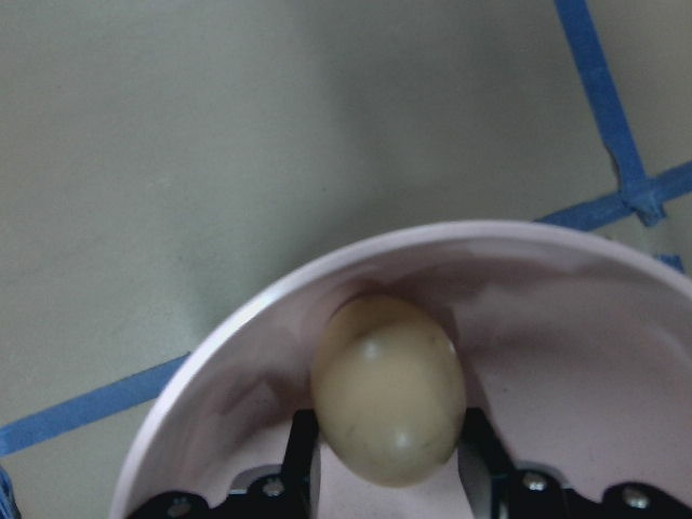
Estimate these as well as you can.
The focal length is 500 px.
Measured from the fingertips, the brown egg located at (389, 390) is 3 cm away.
